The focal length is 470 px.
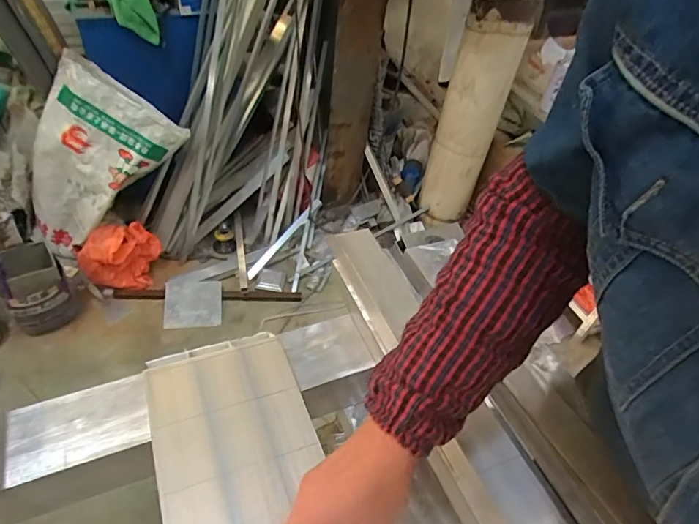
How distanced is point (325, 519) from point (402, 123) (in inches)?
75.92

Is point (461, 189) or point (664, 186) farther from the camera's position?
point (461, 189)

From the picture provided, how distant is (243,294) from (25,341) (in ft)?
2.283

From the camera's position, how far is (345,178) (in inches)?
77.94

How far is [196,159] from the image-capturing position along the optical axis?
5.678ft

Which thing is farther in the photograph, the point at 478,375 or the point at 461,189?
the point at 461,189

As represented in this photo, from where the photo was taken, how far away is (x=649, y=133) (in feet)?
0.837

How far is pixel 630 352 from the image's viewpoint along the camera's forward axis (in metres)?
0.298

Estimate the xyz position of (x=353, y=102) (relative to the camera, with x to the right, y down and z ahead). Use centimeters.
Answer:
(1.2, -58.1, 173.6)

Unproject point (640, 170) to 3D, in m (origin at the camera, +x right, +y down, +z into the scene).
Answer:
(0.154, -0.049, 0.263)

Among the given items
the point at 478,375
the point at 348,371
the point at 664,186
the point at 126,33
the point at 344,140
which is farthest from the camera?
the point at 344,140

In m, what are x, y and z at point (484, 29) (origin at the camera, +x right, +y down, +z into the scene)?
(0.399, -0.691, 1.440)

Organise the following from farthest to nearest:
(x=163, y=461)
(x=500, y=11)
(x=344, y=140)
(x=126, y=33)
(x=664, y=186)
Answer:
(x=344, y=140)
(x=126, y=33)
(x=500, y=11)
(x=163, y=461)
(x=664, y=186)

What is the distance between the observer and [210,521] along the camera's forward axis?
46.8cm

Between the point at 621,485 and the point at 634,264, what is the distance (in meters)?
0.384

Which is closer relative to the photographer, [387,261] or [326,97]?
[387,261]

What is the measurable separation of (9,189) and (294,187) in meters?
1.008

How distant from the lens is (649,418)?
298 millimetres

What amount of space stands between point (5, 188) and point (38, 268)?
1.378 feet

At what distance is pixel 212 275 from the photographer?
1.695 metres

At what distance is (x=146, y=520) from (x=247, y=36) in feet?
4.882

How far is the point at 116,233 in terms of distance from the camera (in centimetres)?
155.6

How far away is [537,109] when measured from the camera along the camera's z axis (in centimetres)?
169.5
